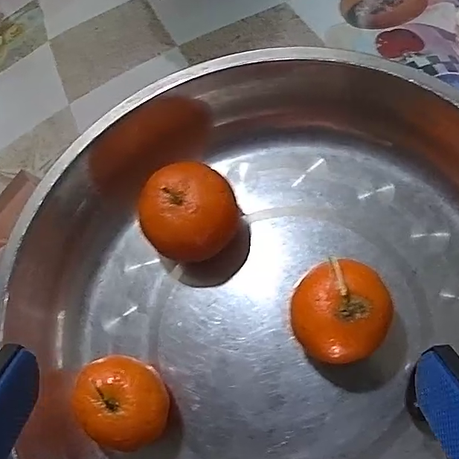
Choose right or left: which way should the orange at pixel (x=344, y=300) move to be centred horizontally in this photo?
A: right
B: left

B: left

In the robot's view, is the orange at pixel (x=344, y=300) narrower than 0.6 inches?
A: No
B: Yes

A: No

